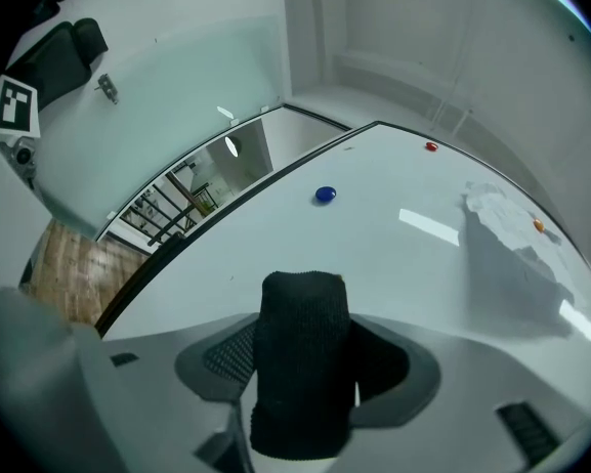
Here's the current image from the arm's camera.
Is the surface at (310, 102) out past 1 m from the camera?
1) Yes 2) No
Answer:
1
quick check: the surface at (434, 303) or the surface at (348, 120) closer to cam?
1) the surface at (348, 120) 2) the surface at (434, 303)
Answer:
2
depth from camera for the surface at (308, 310)
1) 0.085 m 2) 0.135 m
Answer:
1
Along the viewing direction, how far away is the surface at (406, 306)?
1) 0.197 m 2) 0.587 m 3) 0.114 m 4) 0.340 m
Answer:
3
What's the camera's distance to the surface at (342, 202)?
1) 0.385 m 2) 0.201 m 3) 0.105 m
Answer:
2
Let me know the depth of the surface at (184, 242).
1) 0.221 m 2) 0.116 m 3) 0.061 m
Answer:
1
